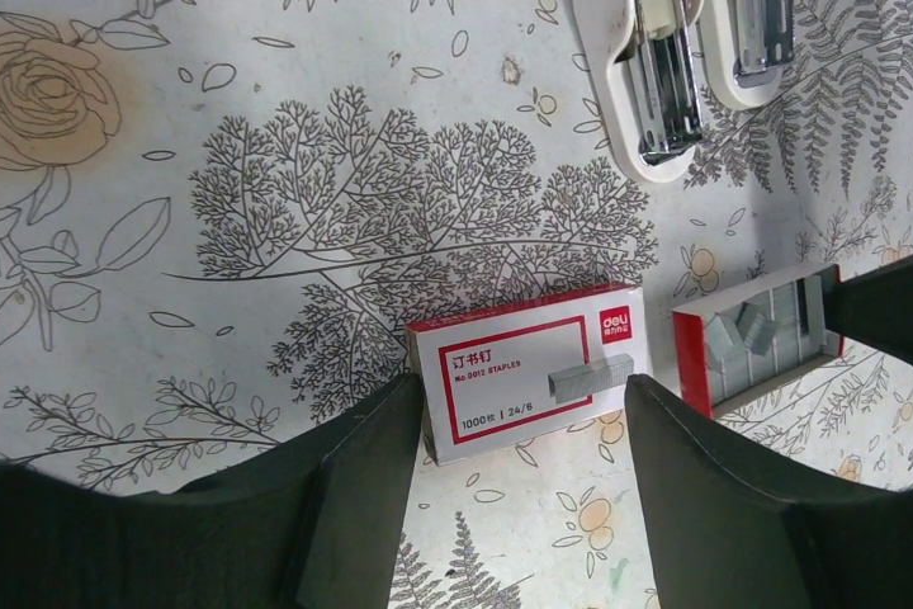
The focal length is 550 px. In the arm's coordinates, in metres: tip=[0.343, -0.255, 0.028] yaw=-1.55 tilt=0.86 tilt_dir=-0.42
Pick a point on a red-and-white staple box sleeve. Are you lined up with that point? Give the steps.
Red-and-white staple box sleeve: at (526, 374)
Where the gripper would land if it went straight down: (525, 378)
Offset right in the picture ≈ 0.000 m
Offset up in the picture ≈ 0.001 m
Picture right, in the arm's axes = (cos(yaw), sin(yaw)) = (cos(-1.55), sin(-1.55)) = (0.021, -1.000)
Picture up, in the arm's axes = (-sin(yaw), cos(yaw)) = (1.000, 0.021)
Move = offset right * picture right + offset up * picture up = 0.000 * (0.021, -1.000) + 0.001 * (1.000, 0.021) = (0.001, 0.000) m
Goal = tip + move = (0.343, -0.255) + (0.001, 0.000) = (0.344, -0.255) m
Distance to move = sqrt(0.001^2 + 0.000^2) = 0.001 m
Lined up (within 0.02 m)? 0.001 < 0.02, so yes
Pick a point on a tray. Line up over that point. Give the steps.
Tray: at (755, 336)
Where the gripper would land if it went straight down: (525, 378)
Offset right in the picture ≈ 0.084 m
Offset up in the picture ≈ 0.005 m
Picture right, in the arm's axes = (cos(yaw), sin(yaw)) = (cos(-1.55), sin(-1.55)) = (0.021, -1.000)
Picture up, in the arm's axes = (-sin(yaw), cos(yaw)) = (1.000, 0.021)
Move = offset right * picture right + offset up * picture up = 0.084 * (0.021, -1.000) + 0.005 * (1.000, 0.021) = (0.007, -0.084) m
Goal = tip + move = (0.343, -0.255) + (0.007, -0.084) = (0.350, -0.339) m
Distance to move = sqrt(0.007^2 + (-0.084)^2) = 0.084 m
Already lined up (within 0.02 m)? 0.084 >= 0.02, so no
